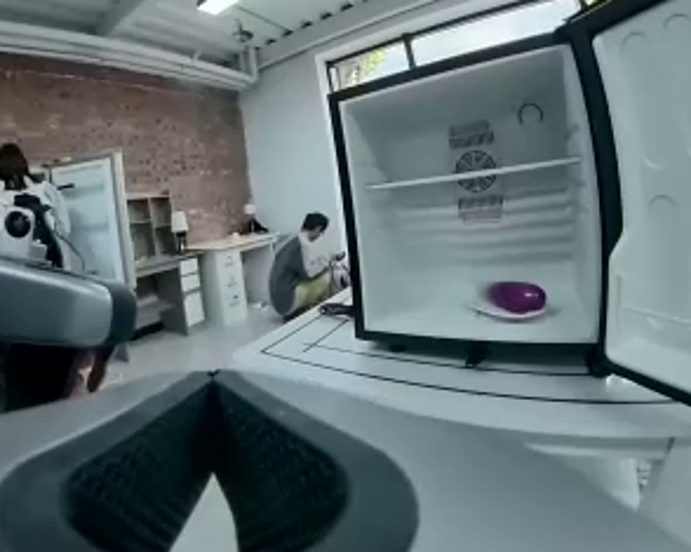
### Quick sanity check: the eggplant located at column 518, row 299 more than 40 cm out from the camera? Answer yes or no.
Yes.

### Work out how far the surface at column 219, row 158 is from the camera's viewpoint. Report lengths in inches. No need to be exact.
144 in from the camera.

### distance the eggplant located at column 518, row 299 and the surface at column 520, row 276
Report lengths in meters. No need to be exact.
The distance is about 0.15 m.

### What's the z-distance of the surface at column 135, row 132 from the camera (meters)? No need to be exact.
The camera is 2.67 m from the surface at column 135, row 132.

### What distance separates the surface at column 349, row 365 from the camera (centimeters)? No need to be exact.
The camera is 67 cm from the surface at column 349, row 365.

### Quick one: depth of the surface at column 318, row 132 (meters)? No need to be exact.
It's 3.61 m away.

